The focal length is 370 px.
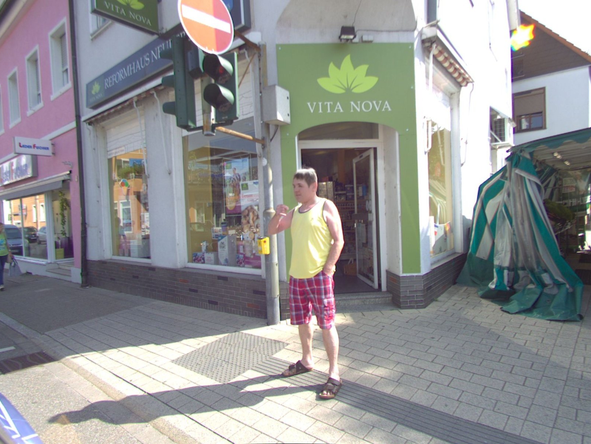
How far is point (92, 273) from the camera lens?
27.5 feet

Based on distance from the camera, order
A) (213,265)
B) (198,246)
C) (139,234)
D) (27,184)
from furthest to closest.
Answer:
(27,184) → (139,234) → (198,246) → (213,265)

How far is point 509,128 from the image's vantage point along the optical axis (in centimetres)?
923

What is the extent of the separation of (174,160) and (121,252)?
3.10 metres

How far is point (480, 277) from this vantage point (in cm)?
597

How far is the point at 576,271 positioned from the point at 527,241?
2.12ft

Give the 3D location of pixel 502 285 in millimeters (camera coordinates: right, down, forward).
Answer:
(2746, 821, 4923)

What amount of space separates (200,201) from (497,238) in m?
4.94

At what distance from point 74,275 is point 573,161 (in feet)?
58.9

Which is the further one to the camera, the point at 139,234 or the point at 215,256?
the point at 139,234

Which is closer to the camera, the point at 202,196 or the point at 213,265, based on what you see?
the point at 213,265

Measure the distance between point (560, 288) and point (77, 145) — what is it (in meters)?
9.50

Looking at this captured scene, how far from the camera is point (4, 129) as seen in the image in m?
12.8

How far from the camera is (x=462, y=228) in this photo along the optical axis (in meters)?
6.77

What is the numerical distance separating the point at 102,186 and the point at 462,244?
751cm

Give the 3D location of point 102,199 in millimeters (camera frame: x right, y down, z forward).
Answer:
(-4262, -485, 8070)

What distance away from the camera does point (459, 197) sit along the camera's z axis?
22.2 feet

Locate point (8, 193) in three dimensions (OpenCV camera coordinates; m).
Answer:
(-9.79, -0.94, 12.46)

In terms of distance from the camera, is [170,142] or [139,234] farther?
[139,234]

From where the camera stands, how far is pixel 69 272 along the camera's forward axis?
921cm

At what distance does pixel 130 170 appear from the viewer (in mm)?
8499

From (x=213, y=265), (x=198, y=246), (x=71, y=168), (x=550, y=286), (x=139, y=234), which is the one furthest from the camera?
(x=71, y=168)

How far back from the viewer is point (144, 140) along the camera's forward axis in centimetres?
686
